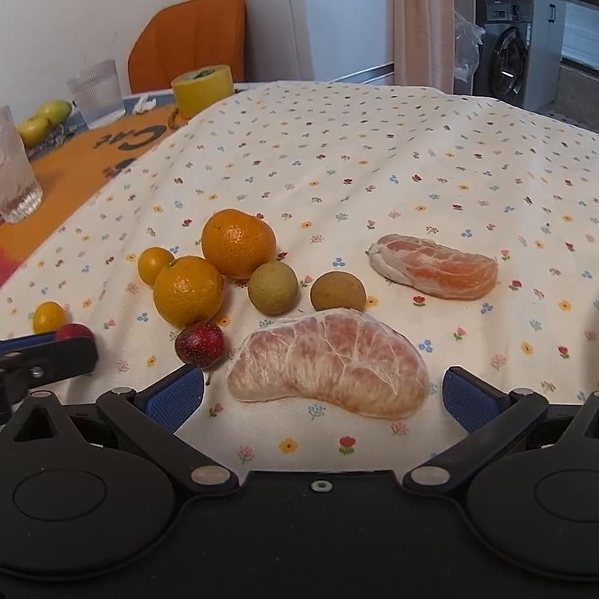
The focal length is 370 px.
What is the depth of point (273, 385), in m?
0.16
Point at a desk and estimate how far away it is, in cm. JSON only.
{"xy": [411, 149], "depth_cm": 29.3}
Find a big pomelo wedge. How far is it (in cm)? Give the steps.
Position in the image: (331, 364)
Endpoints: (239, 348), (428, 371)
Apparent span = √((428 − 239)² + (371 − 348)²) = 190 px
Actual span ≈ 8.5 cm
Distance from the camera = focal length × actual span ÷ apparent span = 370 × 8.5 ÷ 190 = 16.6 cm
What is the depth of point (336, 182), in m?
0.28
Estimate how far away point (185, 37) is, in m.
0.91
